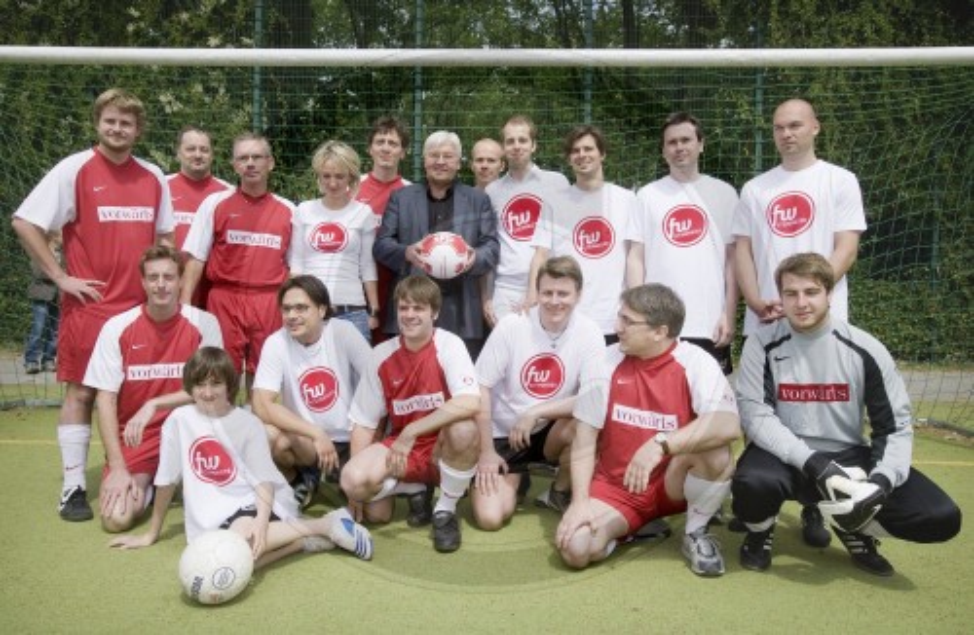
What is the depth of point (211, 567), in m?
2.699
